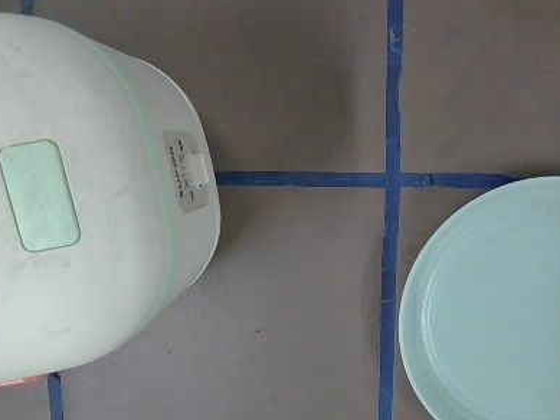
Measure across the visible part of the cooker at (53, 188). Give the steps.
True span ≈ 15.4 cm
Edges: (53, 23), (53, 370)
Span in the image = 370 − 23 = 347 px
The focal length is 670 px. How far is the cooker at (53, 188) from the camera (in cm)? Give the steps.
Depth = focal length × true span / span in the image = 670 × 15.4 / 347 = 29.7 cm
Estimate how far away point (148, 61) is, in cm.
44.6
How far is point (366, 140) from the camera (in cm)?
45.1
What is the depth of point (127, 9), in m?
0.440
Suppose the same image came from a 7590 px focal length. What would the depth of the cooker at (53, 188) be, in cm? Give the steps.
Depth = focal length × true span / span in the image = 7590 × 15.4 / 347 = 336.8 cm
